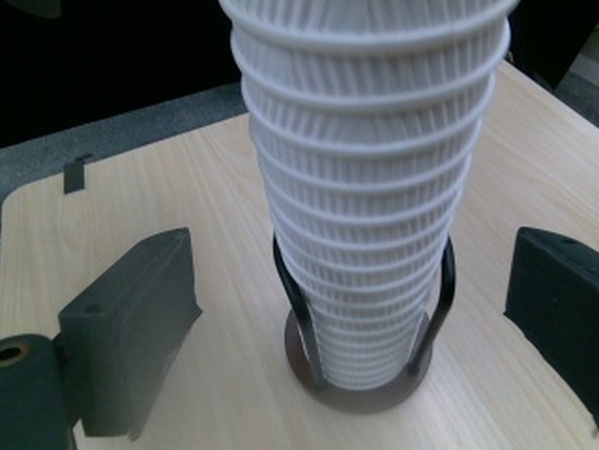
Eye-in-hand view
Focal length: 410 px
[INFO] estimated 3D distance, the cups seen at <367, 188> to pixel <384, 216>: 1.6cm
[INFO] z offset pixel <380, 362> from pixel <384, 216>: 10.9cm
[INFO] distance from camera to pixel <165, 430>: 27.9cm
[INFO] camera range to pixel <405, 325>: 20.4cm
